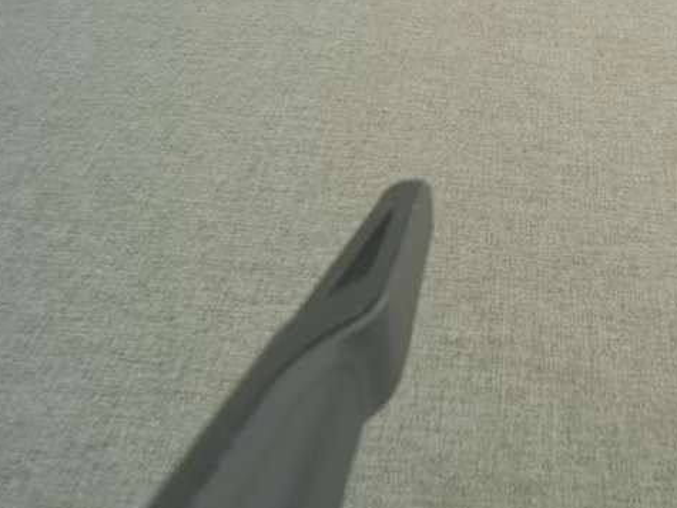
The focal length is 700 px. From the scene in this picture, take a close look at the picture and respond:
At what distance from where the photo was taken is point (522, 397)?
18.2cm

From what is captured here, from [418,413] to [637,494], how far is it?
0.06m

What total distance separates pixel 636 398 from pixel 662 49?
0.19m

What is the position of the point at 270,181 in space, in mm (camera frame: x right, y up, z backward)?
(-21, 25, -247)

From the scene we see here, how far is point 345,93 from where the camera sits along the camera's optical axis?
0.28 meters

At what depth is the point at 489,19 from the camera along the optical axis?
31.9cm

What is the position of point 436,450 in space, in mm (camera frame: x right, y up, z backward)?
(25, -48, -177)

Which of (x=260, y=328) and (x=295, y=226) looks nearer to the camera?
(x=260, y=328)

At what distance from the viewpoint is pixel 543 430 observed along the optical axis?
175 mm

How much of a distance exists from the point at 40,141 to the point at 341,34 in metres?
0.12

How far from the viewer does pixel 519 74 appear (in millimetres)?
279

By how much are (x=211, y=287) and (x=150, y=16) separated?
17.4cm

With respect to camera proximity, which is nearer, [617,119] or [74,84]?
[617,119]

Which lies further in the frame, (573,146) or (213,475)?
(573,146)

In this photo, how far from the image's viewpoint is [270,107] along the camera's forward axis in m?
0.28

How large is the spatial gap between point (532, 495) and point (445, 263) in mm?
74

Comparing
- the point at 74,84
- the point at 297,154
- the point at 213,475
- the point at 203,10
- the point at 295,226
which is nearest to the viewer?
the point at 213,475

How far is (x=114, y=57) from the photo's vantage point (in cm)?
31.4

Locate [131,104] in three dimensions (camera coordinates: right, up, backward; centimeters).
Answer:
(-7.4, 5.7, -28.6)

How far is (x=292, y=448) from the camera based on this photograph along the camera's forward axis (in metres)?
0.07

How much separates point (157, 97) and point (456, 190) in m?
0.12

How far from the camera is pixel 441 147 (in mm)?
250

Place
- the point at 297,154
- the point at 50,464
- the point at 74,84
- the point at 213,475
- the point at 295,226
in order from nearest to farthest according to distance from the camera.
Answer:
1. the point at 213,475
2. the point at 50,464
3. the point at 295,226
4. the point at 297,154
5. the point at 74,84
